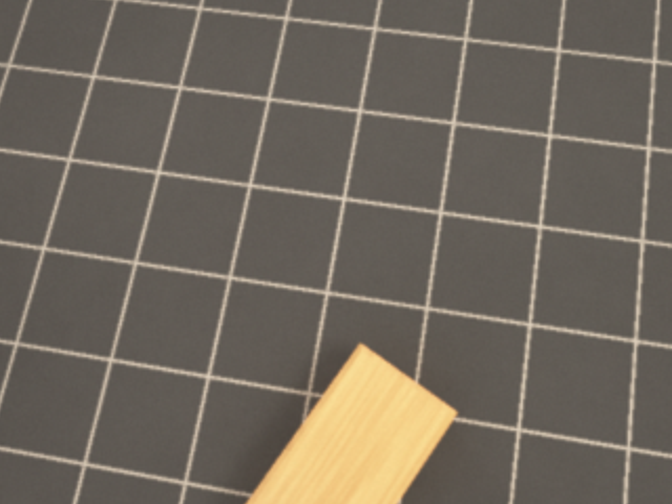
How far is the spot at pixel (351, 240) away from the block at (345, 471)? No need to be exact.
58 millimetres
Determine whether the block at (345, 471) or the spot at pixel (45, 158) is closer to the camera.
The block at (345, 471)
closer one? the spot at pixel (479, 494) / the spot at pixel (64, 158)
The spot at pixel (479, 494)
